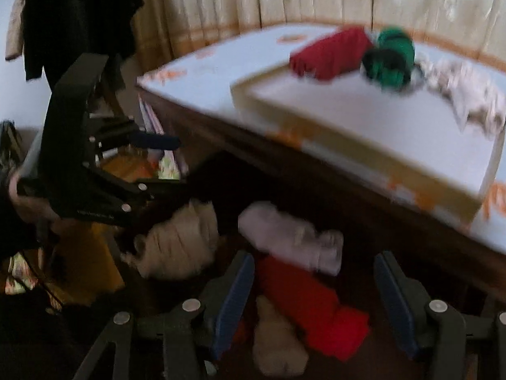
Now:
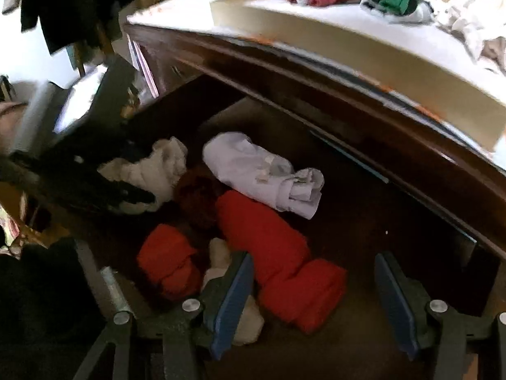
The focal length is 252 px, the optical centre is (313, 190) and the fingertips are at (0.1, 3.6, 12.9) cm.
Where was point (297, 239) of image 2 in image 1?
[328, 293]
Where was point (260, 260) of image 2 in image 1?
[301, 312]
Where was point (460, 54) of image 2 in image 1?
[448, 124]
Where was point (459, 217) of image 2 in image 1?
[452, 267]
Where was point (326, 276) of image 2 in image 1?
[353, 319]
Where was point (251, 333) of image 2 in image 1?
[299, 367]
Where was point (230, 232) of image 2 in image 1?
[271, 291]
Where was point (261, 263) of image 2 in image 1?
[302, 314]
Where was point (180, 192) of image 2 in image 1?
[218, 257]
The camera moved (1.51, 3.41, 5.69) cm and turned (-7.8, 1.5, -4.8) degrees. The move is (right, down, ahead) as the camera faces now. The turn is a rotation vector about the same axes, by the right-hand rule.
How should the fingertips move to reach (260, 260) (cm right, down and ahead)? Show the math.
In image 1: (301, 312)
Lens distortion: noticeable, but triangulation still works here
Corrected for the turn = (301, 312) rotated by (7.8, -1.5, 4.8) degrees = (287, 271)
Disparity in x = 287 - 260 = 27 px
Pixels from centre = 287 - 313 = -26 px
Depth = (focal length * move right - pixels from centre * move ahead) / disparity = (252 * 1.51 - (-26) * 5.69) / 27 = (380.52 - (-147.94)) / 27 = 528.46 / 27 = 19.6 cm
Right of the camera ~ -4.2 cm
Down from the camera ~ 5.6 cm
From the fingertips = (right, down, depth) - fingertips = (-4.2, 5.6, 19.6) - (0.1, 3.6, 12.9) = (-4.3, 2.0, 6.7) cm
Would closing now pinch that exact spot? no
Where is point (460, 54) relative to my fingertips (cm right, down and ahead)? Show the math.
In image 1: (448, 124)
Lens distortion: too large to triangulate
Depth by eye ~ 19.8 cm
Right of the camera ~ 15.1 cm
Down from the camera ~ -13.9 cm
From the fingertips = (right, down, depth) - fingertips = (15.1, -13.9, 19.8) - (0.1, 3.6, 12.9) = (15.0, -17.5, 6.9) cm
Would closing now pinch that exact spot? no
